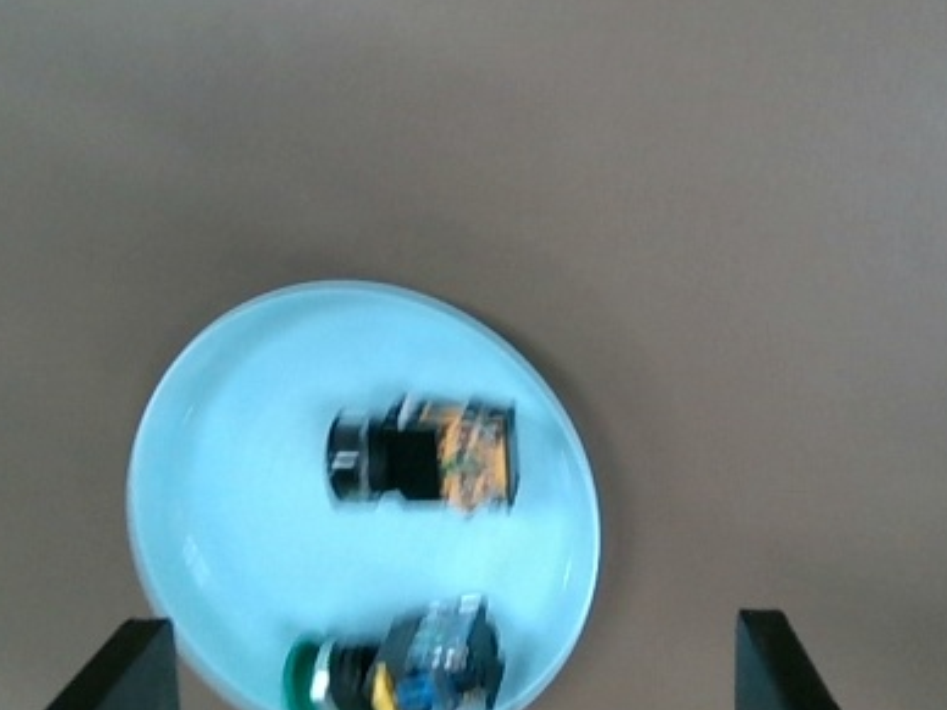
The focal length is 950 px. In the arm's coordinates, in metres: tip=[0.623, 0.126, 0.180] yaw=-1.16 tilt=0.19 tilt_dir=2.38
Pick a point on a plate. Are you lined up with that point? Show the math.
Plate: at (220, 457)
Going straight down, the gripper lands at: (583, 357)
Offset right in the picture ≈ -0.146 m
Offset up in the picture ≈ -0.043 m
Picture right, in the arm's axes = (cos(yaw), sin(yaw)) = (cos(-1.16), sin(-1.16)) = (0.399, -0.917)
Picture up, in the arm's axes = (-sin(yaw), cos(yaw)) = (0.917, 0.399)
Move = offset right × picture right + offset up × picture up = -0.146 × (0.399, -0.917) + (-0.043) × (0.917, 0.399) = (-0.098, 0.117) m
New position = tip + move = (0.623, 0.126) + (-0.098, 0.117) = (0.525, 0.243) m
Distance to move = √((-0.098)² + 0.117²) = 0.153 m
Lined up (within 0.02 m)? 0.153 ≥ 0.02, so no
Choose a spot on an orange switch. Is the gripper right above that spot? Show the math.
Orange switch: at (433, 452)
Going straight down, the gripper lands at: (583, 357)
Offset right in the picture ≈ -0.051 m
Offset up in the picture ≈ -0.028 m
Picture right, in the arm's axes = (cos(yaw), sin(yaw)) = (cos(-1.16), sin(-1.16)) = (0.399, -0.917)
Picture up, in the arm's axes = (-sin(yaw), cos(yaw)) = (0.917, 0.399)
Move = offset right × picture right + offset up × picture up = -0.051 × (0.399, -0.917) + (-0.028) × (0.917, 0.399) = (-0.046, 0.036) m
New position = tip + move = (0.623, 0.126) + (-0.046, 0.036) = (0.577, 0.162) m
Distance to move = √((-0.046)² + 0.036²) = 0.058 m
Lined up (within 0.02 m)? 0.058 ≥ 0.02, so no
